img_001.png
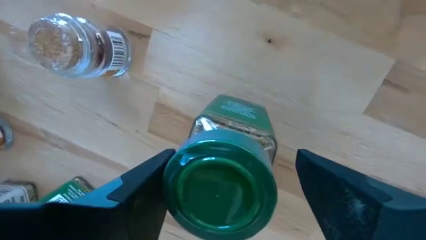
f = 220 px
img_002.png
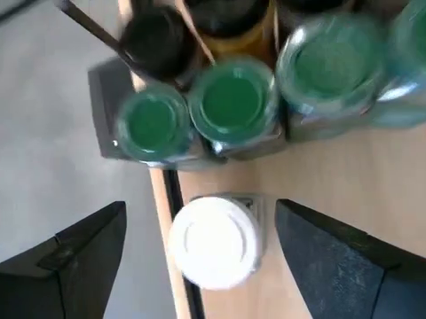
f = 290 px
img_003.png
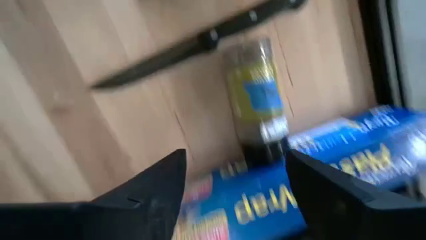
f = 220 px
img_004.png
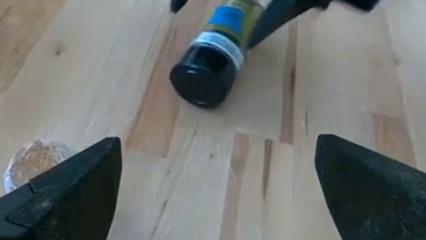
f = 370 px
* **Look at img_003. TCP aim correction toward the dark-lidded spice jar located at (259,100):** right by 2.5 cm, up by 0.7 cm
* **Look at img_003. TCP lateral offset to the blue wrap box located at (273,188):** right by 3.6 cm
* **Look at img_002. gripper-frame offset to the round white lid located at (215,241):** right by 0.8 cm, down by 2.9 cm, forward by 2.2 cm
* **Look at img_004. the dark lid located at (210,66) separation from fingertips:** 15.2 cm
